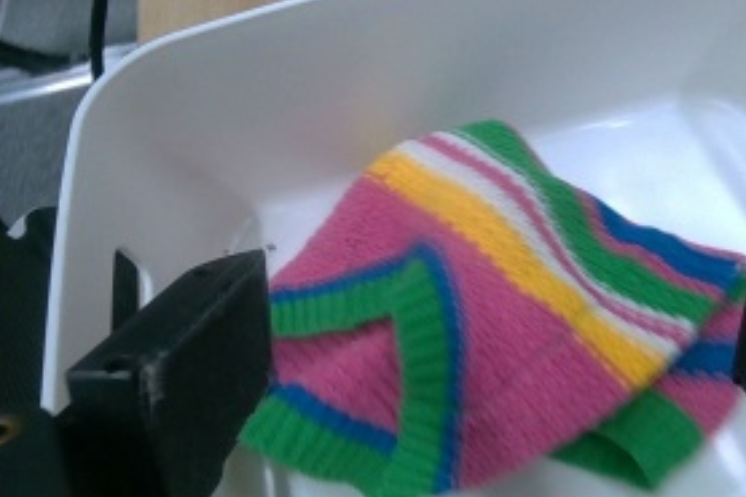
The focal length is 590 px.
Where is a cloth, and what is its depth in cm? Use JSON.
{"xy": [508, 323], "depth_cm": 18.4}
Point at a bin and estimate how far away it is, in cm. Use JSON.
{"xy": [629, 55], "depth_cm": 26.0}
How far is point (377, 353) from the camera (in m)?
0.198
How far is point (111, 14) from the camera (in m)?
1.226
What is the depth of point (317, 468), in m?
0.189
